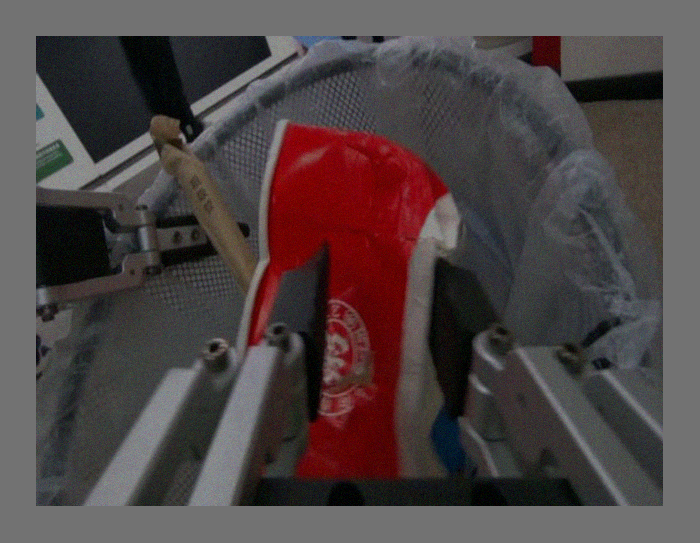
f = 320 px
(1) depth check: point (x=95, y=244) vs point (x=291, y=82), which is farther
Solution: Point (x=291, y=82)
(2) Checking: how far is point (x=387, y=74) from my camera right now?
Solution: 0.177 m
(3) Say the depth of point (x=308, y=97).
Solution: 0.189 m
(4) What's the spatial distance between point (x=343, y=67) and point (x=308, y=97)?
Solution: 0.024 m
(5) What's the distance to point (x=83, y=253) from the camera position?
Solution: 0.133 m
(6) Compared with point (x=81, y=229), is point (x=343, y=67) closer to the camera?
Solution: No
